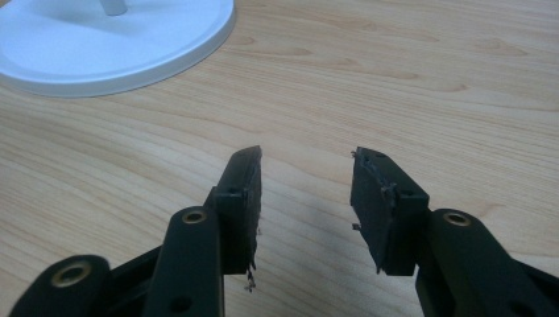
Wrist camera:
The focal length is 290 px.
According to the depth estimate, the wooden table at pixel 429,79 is 213 mm from the camera.
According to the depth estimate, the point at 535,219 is 145 mm from the camera.
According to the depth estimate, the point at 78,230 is 142 mm from the camera.
